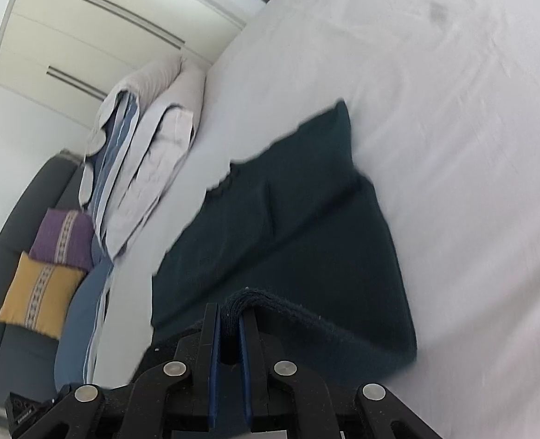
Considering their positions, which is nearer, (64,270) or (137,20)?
(64,270)

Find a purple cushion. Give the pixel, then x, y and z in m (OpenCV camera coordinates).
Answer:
[65, 238], at (-1.117, 0.084, 1.288)

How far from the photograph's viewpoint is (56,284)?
3.750ft

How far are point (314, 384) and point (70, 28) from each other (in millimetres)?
2737

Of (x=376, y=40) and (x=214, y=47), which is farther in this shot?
(x=214, y=47)

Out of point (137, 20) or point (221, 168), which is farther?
point (137, 20)

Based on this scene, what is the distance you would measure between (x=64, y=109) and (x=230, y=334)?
115.26 inches

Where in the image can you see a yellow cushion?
(41,294)

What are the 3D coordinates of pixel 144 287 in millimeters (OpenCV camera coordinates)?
(-330, 177, 695)

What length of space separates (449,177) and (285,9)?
976 mm

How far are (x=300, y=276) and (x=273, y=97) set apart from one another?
1.385 feet

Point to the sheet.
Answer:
(491,127)

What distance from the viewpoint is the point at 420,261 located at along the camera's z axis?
0.223 metres

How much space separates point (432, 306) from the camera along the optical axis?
0.197 metres

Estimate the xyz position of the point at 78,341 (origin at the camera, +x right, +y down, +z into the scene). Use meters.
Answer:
(-0.782, 0.493, 0.910)

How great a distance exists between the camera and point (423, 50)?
30.8cm

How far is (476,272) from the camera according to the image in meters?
0.180

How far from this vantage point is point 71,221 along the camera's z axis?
1.373m

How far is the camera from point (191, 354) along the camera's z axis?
82 millimetres

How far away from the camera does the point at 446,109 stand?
0.849ft
